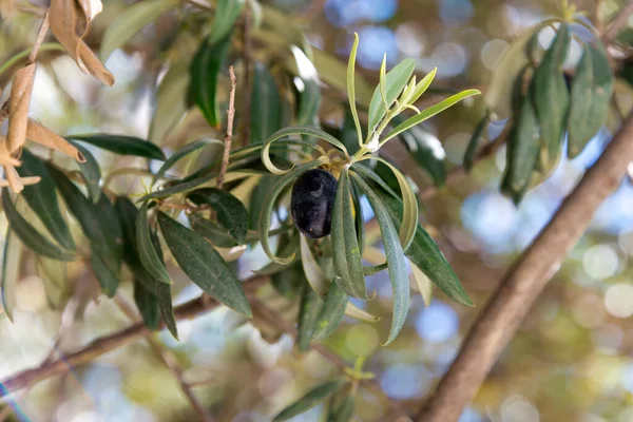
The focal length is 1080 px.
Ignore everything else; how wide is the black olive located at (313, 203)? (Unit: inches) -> Approx. 0.5in.
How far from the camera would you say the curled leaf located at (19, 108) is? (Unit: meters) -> Approx. 0.337m.
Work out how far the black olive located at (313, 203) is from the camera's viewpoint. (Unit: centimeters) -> Approx. 34.6cm.
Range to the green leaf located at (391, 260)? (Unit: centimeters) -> Approx. 32.8cm.
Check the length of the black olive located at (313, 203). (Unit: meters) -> Approx. 0.022m.
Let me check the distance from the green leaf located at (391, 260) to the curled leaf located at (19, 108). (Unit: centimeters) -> Approx. 12.5cm.
